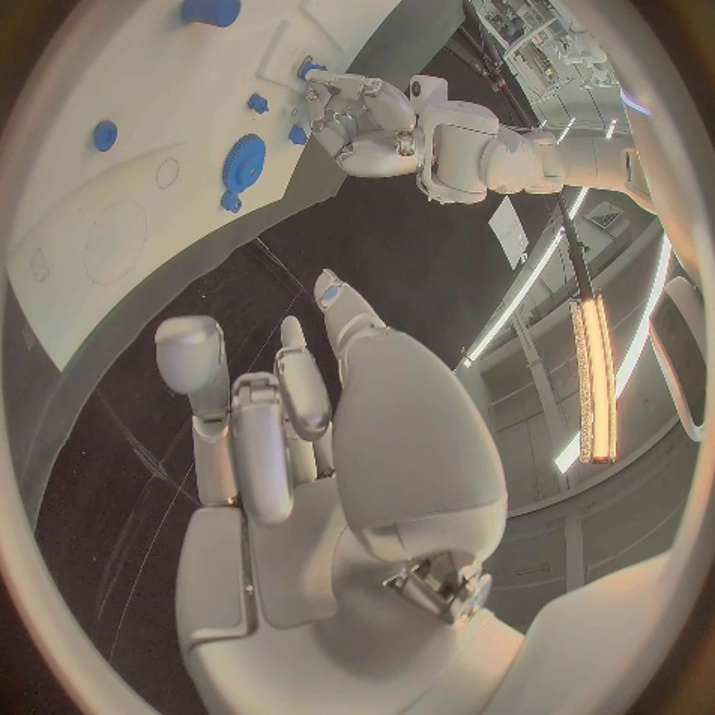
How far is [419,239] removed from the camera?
3.136ft

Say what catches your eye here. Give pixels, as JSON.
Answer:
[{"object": "lit ceiling lamp", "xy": [595, 370]}]

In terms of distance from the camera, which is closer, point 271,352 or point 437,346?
point 271,352

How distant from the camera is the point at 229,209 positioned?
191 millimetres

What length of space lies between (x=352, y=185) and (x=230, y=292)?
2.268 feet

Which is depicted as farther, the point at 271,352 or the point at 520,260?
the point at 520,260

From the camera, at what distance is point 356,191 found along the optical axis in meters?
0.863

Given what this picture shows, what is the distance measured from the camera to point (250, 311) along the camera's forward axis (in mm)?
776

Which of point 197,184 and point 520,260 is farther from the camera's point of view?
point 520,260

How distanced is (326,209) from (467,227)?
75.9cm

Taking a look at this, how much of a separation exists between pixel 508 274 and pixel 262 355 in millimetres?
1402

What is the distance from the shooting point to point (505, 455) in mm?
2150

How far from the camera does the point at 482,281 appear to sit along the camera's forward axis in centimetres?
102.8

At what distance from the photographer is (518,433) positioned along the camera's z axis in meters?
2.096

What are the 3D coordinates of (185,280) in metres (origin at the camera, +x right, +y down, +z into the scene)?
(-0.239, -0.086, 0.211)

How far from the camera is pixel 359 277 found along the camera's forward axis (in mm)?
1020

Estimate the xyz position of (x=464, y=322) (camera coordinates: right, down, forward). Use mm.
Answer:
(649, -169, 1116)

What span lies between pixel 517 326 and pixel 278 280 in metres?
2.783
